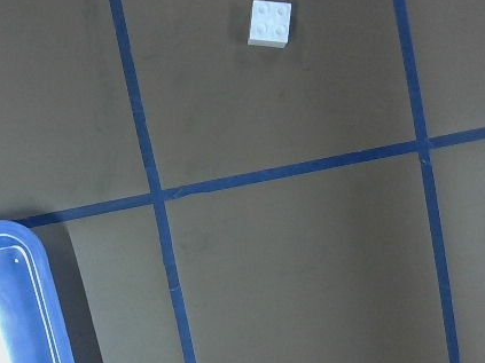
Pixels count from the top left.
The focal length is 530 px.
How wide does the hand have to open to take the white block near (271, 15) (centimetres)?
Approx. 3.1 centimetres.

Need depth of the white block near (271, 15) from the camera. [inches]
Approx. 17.1 inches.

